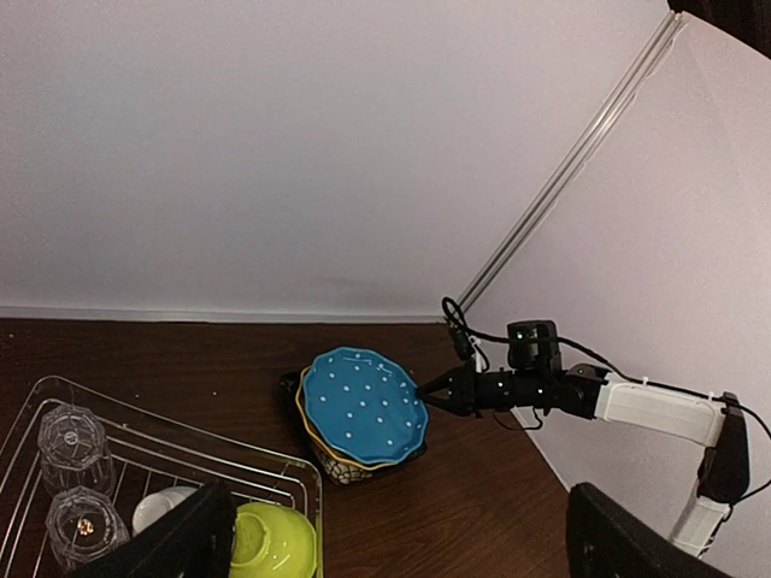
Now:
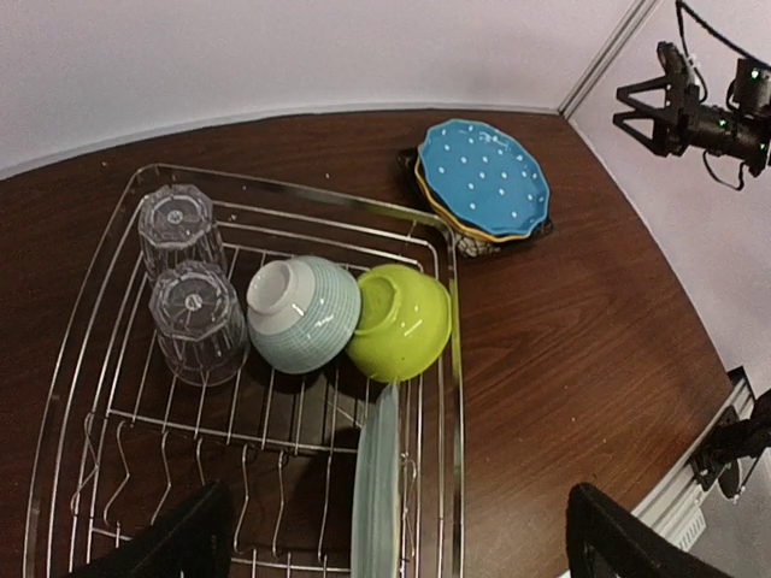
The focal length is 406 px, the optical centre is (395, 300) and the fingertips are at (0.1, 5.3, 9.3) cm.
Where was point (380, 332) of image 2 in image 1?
[252, 567]
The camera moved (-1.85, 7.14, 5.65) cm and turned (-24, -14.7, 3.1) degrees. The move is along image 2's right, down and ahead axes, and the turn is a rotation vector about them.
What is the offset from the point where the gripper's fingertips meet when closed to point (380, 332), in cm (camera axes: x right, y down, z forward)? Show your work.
In image 1: (252, 567)
Lens distortion: too large to triangulate
Estimated depth ≈ 33.1 cm
Right of the camera = (x − centre x) × depth / focal length = (380 − 395) × 33.1 / 406 = -1.2 cm
Down from the camera = (y − centre y) × depth / focal length = (332 − 300) × 33.1 / 406 = 2.6 cm
Offset = (right, down, depth) − fingertips = (-1.2, 2.6, 33.1) − (0.1, 5.3, 9.3) = (-1.3, -2.7, 23.8) cm
If I closed now, would that point be between the fingertips? no
